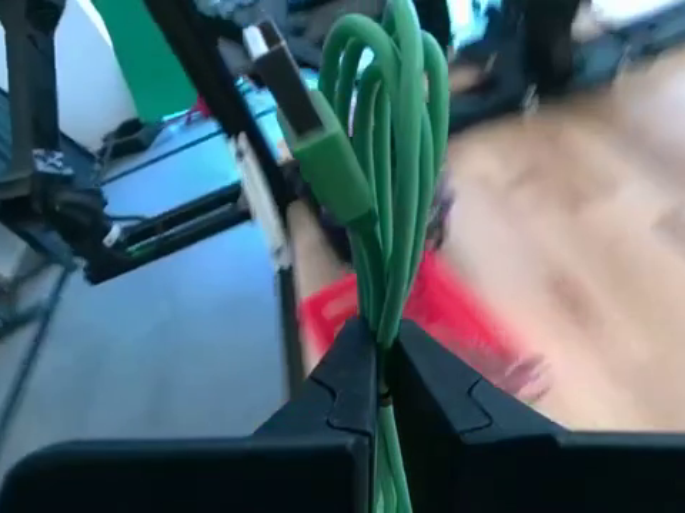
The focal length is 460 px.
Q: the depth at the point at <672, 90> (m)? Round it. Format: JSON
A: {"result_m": 0.47}
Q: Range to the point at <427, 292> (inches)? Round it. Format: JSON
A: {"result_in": 15}
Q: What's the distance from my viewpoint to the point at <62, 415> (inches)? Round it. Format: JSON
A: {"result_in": 68}
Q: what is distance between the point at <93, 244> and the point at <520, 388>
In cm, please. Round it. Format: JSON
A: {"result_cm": 54}
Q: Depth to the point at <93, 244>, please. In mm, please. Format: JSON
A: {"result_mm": 584}
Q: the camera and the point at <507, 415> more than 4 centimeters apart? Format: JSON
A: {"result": true}
